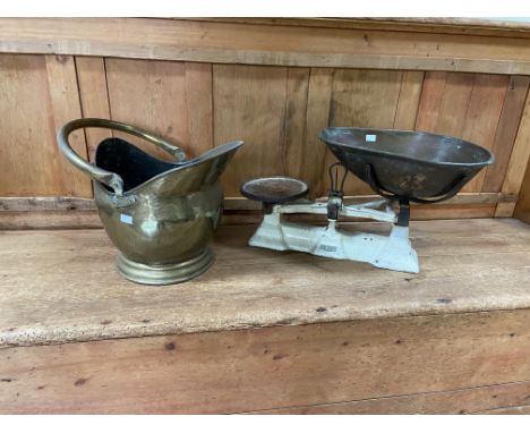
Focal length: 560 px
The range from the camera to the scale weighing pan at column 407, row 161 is 1068 millimetres.
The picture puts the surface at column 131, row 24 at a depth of 1185 millimetres.
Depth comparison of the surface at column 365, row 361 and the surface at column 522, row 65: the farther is the surface at column 522, row 65.
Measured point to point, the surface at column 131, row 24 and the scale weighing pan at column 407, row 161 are 645 millimetres apart.
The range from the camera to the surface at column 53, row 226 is 1351 millimetres.
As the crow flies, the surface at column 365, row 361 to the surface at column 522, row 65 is 808 millimetres.
